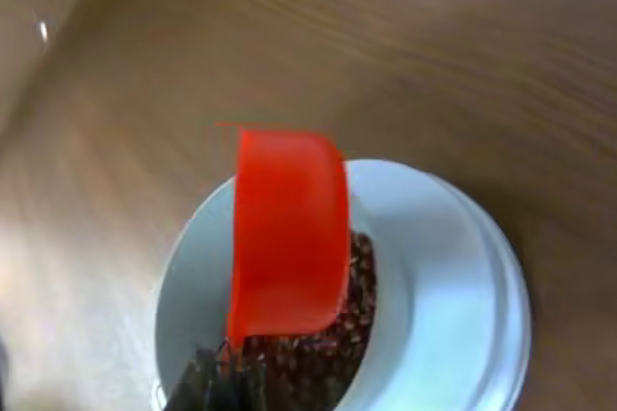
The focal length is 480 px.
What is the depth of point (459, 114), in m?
0.254
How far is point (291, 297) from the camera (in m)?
0.098
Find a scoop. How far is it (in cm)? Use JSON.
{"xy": [290, 204], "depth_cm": 10.0}
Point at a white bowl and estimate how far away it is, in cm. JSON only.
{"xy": [423, 408], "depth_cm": 17.8}
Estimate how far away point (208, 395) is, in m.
0.072
